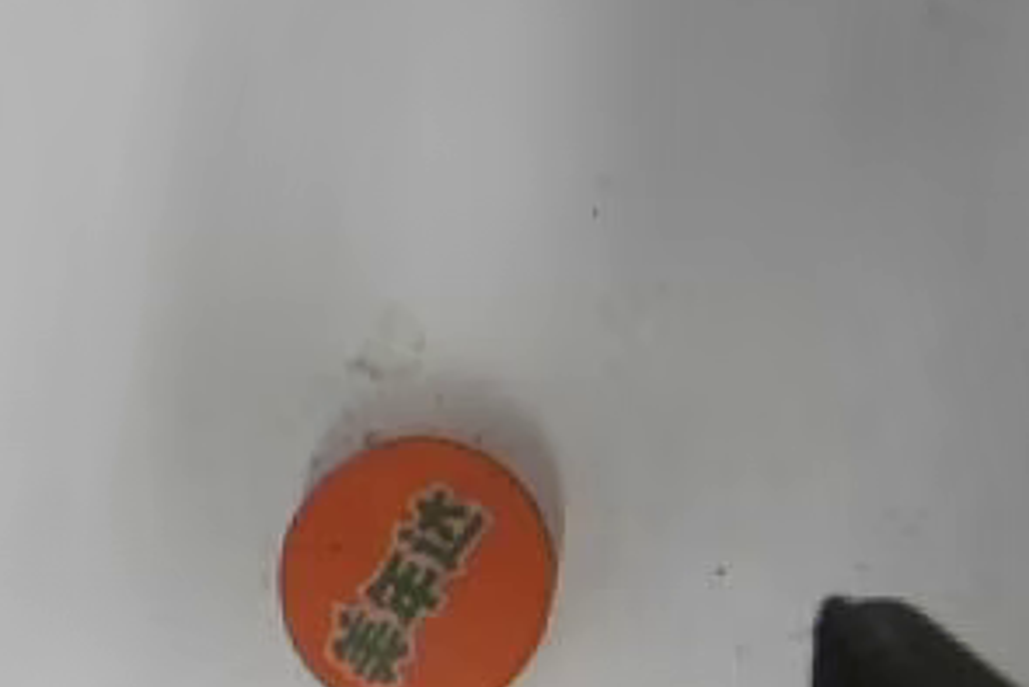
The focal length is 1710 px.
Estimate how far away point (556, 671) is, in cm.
17.6
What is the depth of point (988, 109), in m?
0.166
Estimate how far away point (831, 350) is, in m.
0.170
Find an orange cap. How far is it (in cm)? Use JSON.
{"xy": [420, 556], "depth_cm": 16.3}
